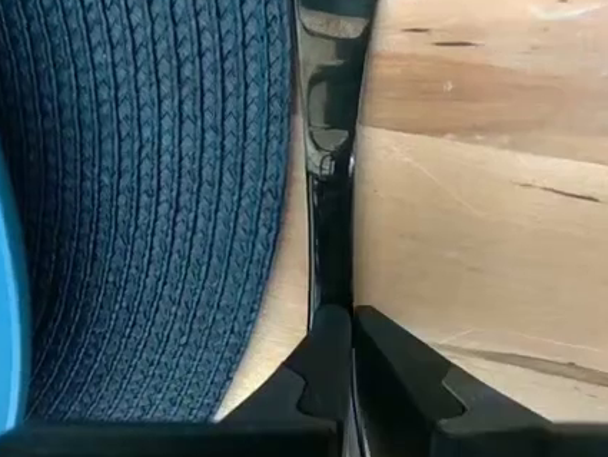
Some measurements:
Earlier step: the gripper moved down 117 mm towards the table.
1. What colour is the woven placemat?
Dark blue
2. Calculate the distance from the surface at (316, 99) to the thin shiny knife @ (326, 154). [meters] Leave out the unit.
0.011
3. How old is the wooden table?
I can't tell the table's age from a photo.
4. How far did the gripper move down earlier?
117 mm
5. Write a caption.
A black gripper reaches a shiny metal utensil beside a woven placemat on a wooden surface.
